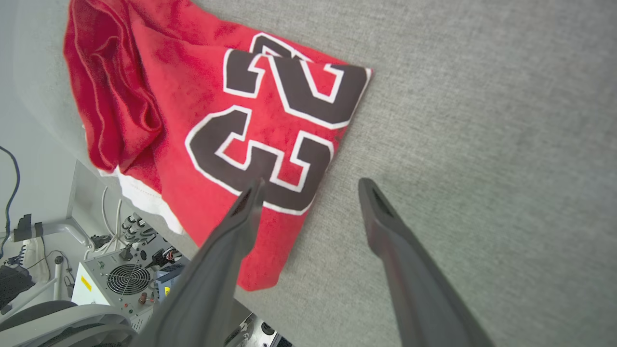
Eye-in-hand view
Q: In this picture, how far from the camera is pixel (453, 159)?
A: 11.1 cm.
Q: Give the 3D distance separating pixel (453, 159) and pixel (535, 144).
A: 3.2 cm.
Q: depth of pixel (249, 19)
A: 15.0 cm.
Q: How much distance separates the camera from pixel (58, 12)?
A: 26.1 cm.
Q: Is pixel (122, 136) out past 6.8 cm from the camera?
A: Yes.
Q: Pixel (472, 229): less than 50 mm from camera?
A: No.
